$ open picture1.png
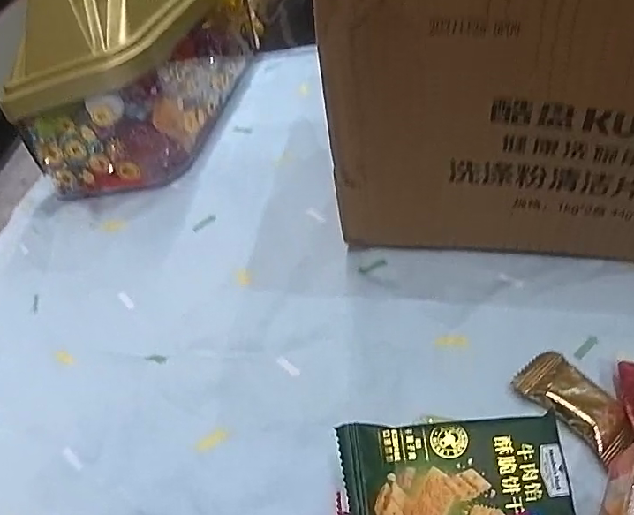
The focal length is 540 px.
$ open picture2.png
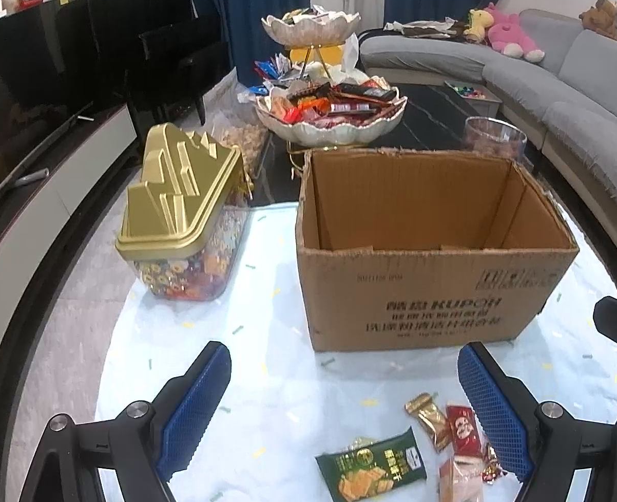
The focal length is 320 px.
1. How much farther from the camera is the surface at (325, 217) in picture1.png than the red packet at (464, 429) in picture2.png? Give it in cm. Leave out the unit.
8.7
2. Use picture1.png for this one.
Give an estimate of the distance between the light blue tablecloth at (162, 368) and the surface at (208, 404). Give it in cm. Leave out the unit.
3.5
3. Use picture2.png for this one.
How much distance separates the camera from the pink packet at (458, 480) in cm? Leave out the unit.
17.8
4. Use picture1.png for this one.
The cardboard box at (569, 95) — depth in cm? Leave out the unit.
19.4
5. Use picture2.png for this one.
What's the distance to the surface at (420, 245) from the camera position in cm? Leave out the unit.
39.1
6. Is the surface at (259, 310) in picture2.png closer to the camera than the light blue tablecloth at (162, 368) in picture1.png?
no
